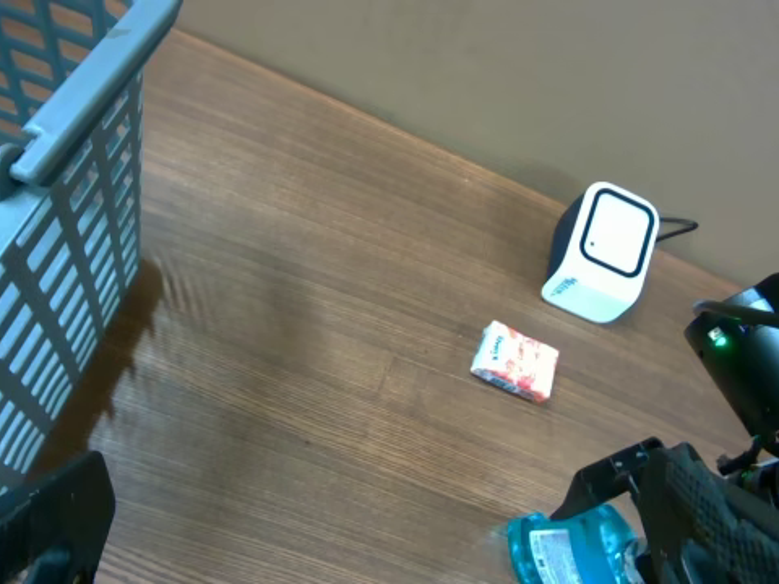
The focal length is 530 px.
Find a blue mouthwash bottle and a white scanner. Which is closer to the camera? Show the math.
Blue mouthwash bottle: at (567, 552), depth ~ 35.8 cm
White scanner: at (607, 229), depth ~ 54.2 cm
Depths: 35.8 < 54.2
Closer to the camera: blue mouthwash bottle
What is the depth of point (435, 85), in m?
0.585
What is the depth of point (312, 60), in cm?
60.4
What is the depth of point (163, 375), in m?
0.434
